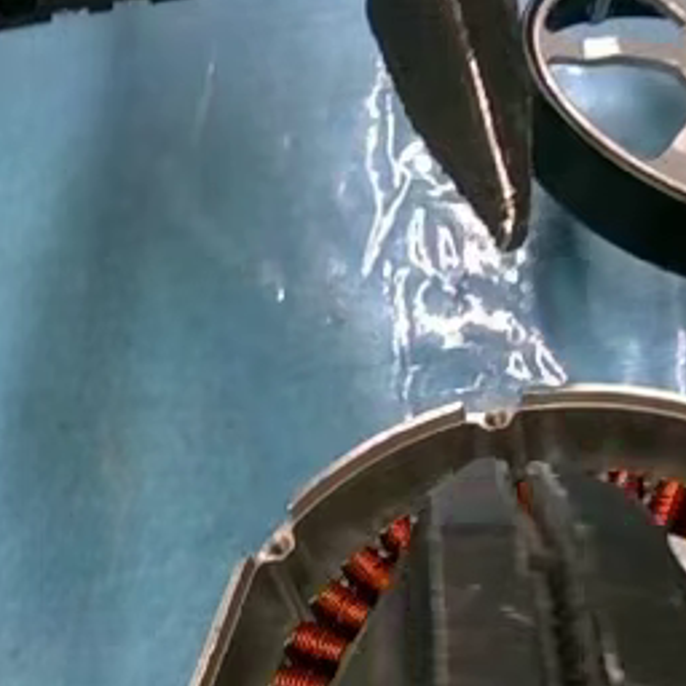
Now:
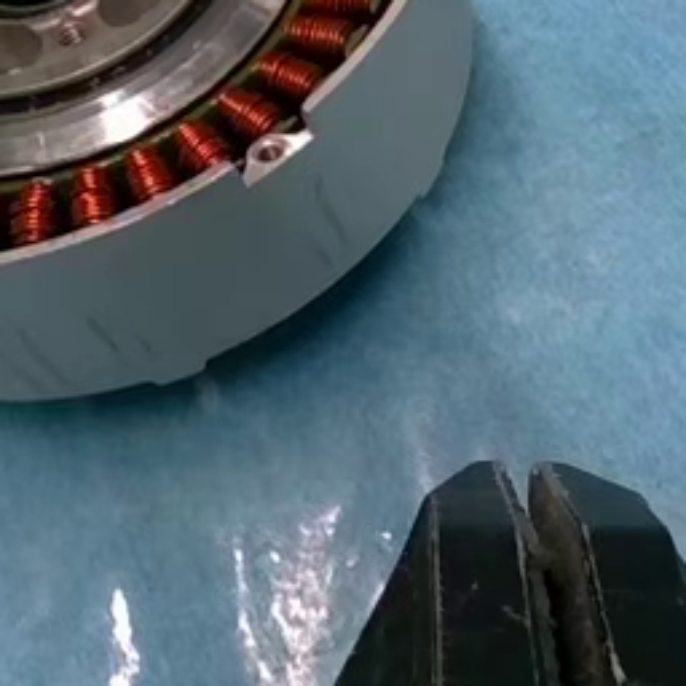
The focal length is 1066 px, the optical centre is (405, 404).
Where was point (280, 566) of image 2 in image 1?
out of view
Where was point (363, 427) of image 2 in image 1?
out of view
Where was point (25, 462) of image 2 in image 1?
out of view
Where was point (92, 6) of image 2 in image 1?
out of view
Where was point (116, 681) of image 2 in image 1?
out of view
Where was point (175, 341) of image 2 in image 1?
out of view
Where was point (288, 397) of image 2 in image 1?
out of view
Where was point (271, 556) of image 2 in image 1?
out of view
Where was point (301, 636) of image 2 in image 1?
out of view
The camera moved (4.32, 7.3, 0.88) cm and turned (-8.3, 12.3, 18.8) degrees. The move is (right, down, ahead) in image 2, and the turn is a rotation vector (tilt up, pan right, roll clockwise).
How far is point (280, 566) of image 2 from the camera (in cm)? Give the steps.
Same point in image 1: out of view, so can't triangulate
Depth by eye ≈ 11.2 cm
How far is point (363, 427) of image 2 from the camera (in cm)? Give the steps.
Same point in image 1: out of view, so can't triangulate
Depth by eye ≈ 11.8 cm
